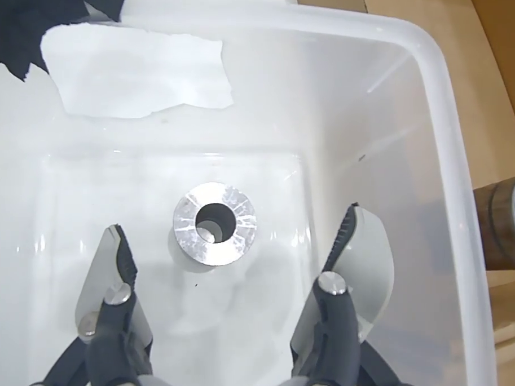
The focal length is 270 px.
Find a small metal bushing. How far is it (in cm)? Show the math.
Pixel: (213, 215)
Edges: (214, 182), (214, 266)
Size in the image = 266 - 182 = 84 px
Actual size ≈ 3.8 cm
Distance from the camera = focal length · actual size / size in the image = 270 · 3.8 / 84 = 12.2 cm
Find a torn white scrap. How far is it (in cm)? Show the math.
Pixel: (105, 70)
Edges: (47, 67), (226, 77)
Size in the image = √((226 - 47)² + (77 - 67)²) = 179 px
Actual size ≈ 7.0 cm
Distance from the camera = focal length · actual size / size in the image = 270 · 7.0 / 179 = 10.6 cm
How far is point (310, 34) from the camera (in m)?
0.10
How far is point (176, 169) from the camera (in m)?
0.17
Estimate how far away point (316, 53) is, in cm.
10.5
